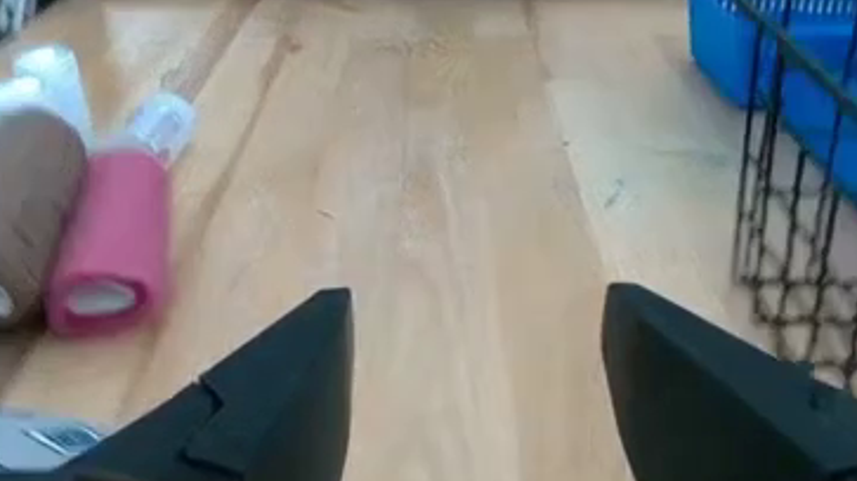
### Would shifting the gripper slightly leftward, as seen by the camera, bring it nearer to the pink roll @ (112, 241)?
Options: no | yes
yes

### Compared with the spot now at the image centre, does the brown roll @ (10, 218) slip out of the picture later or earlier when the camera turns left?
Options: later | earlier
later

